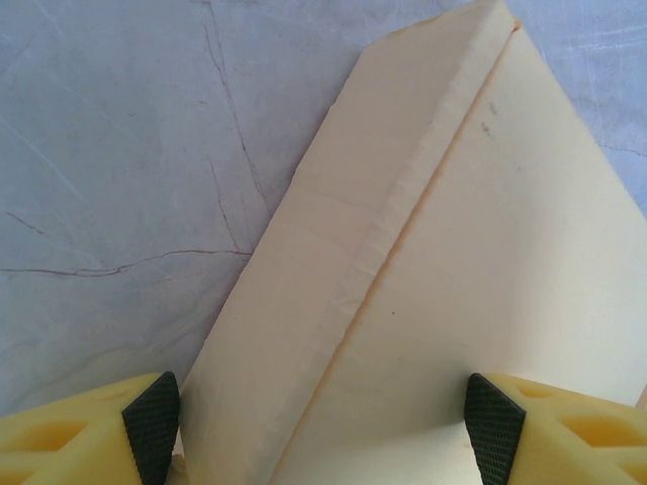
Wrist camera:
> what is distance between the spot at (163,437) and the spot at (308,251)
[centimeters] Round it. Tell me briefly.
5 centimetres or so.
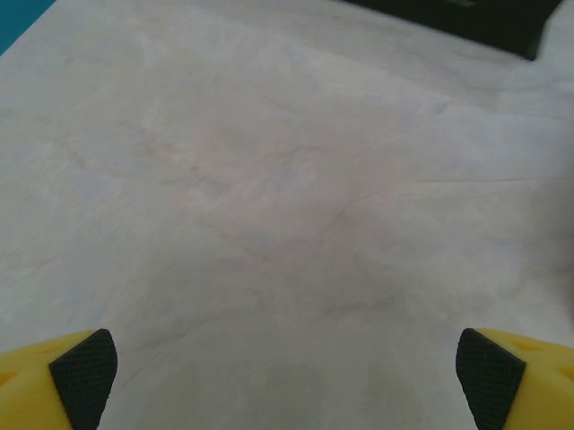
> what is distance between the spot at (360,40) and the spot at (93,85)
[centimeters] Round it. Tell me briefly.
16 centimetres or so.
